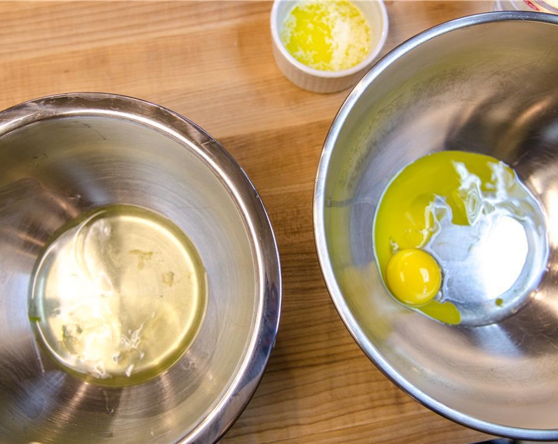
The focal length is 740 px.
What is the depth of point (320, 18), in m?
0.525
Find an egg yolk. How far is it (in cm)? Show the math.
Pixel: (413, 276)
Opposite edges: (395, 253), (431, 299)
Span in the image = √((431 − 395)² + (299 − 253)²) = 58 px
Real span ≈ 3.9 cm
Distance = focal length × real span / span in the image = 740 × 3.9 / 58 = 49.8 cm
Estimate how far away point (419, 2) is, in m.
0.540
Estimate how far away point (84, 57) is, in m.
0.525
